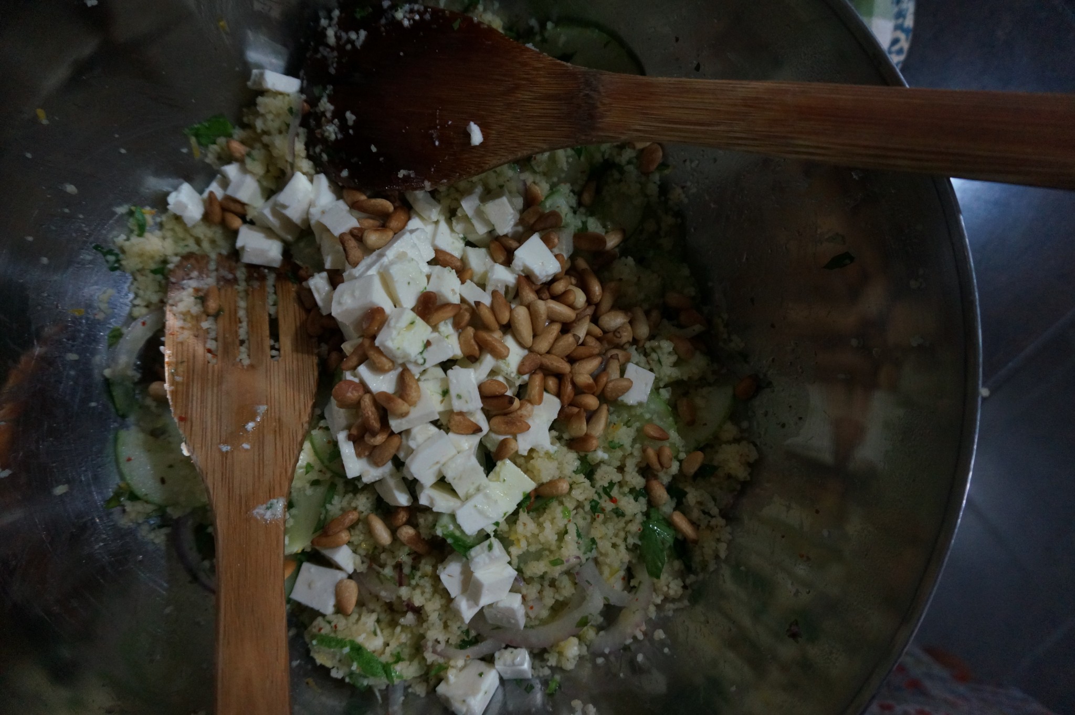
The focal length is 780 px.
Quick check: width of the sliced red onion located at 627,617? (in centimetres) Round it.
1 cm or so.

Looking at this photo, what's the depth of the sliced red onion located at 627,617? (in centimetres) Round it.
31 cm.

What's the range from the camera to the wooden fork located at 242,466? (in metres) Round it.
The camera is 0.28 m from the wooden fork located at 242,466.

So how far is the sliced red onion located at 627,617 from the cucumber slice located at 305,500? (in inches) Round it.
I get 5 in.

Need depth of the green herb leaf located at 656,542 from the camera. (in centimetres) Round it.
The green herb leaf located at 656,542 sits about 30 cm away.

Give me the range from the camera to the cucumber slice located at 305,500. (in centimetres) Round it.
Close to 30 cm.

